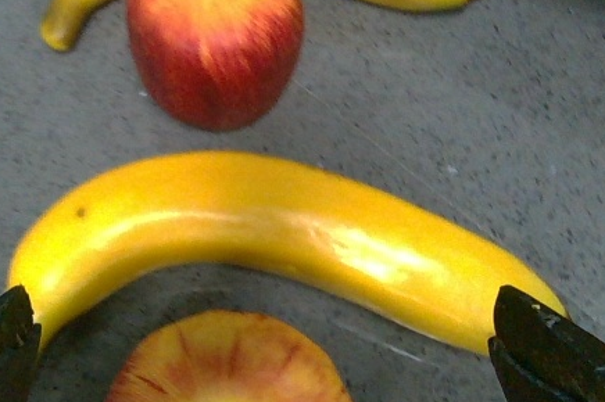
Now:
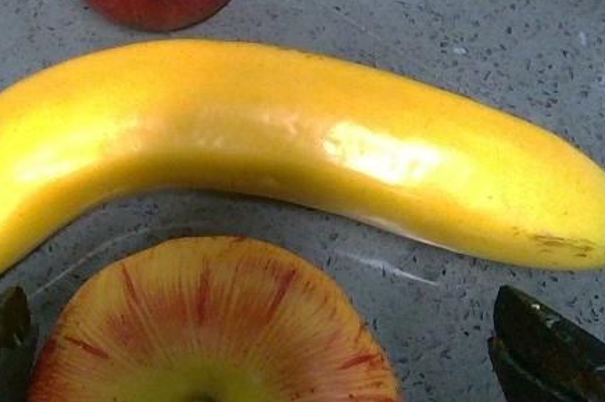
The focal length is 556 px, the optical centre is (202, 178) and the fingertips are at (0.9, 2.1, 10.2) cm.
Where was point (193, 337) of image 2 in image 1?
[225, 385]
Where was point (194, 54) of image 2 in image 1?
[244, 167]
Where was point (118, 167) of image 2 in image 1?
[177, 245]
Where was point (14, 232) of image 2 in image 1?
[93, 287]
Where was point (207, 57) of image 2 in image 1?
[253, 170]
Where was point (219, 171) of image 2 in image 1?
[253, 256]
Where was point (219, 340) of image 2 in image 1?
[242, 389]
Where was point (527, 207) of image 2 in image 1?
[486, 310]
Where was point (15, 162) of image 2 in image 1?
[102, 236]
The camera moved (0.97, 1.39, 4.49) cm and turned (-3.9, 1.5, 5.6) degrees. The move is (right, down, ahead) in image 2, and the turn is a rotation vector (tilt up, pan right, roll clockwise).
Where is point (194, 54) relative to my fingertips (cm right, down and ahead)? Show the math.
Match in image 1: (244, 167)
Lens distortion: small
Without the rotation = (244, 167) rotated by (3.9, -1.5, -5.6) degrees = (226, 126)
Shift in y = 126 - 54 = 72 px
Pixels from centre = 126 - 178 = -52 px
Depth = (focal length * move down - pixels from centre * move ahead) / shift = (556 * 1.39 - (-52) * 4.49) / 72 = (772.84 - (-233.48)) / 72 = 1006.32 / 72 = 14.0 cm
Right of the camera = (x - centre x) * depth / focal length = (194 - 202) * 14.0 / 556 = -0.2 cm
Down from the camera = (y - centre y) * depth / focal length = (54 - 178) * 14.0 / 556 = -3.1 cm
Offset = (right, down, depth) - fingertips = (-0.2, -3.1, 14.0) - (0.9, 2.1, 10.2) = (-1.1, -5.2, 3.8) cm
Between the fingers? no
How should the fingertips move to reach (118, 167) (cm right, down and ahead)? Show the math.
Match in image 1: (177, 245)
Lens distortion: small
Without the rotation = (177, 245) rotated by (3.9, -1.5, -5.6) degrees = (167, 210)
Shift in x = 167 - 118 = 49 px
Pixels from centre = 167 - 202 = -35 px
Depth = (focal length * move right - pixels from centre * move ahead) / shift = (556 * 0.97 - (-35) * 4.49) / 49 = (539.32 - (-157.15)) / 49 = 696.47 / 49 = 14.2 cm
Right of the camera = (x - centre x) * depth / focal length = (118 - 202) * 14.2 / 556 = -2.1 cm
Down from the camera = (y - centre y) * depth / focal length = (167 - 178) * 14.2 / 556 = -0.3 cm
Offset = (right, down, depth) - fingertips = (-2.1, -0.3, 14.2) - (0.9, 2.1, 10.2) = (-3.0, -2.4, 4.0) cm
Between the fingers? no
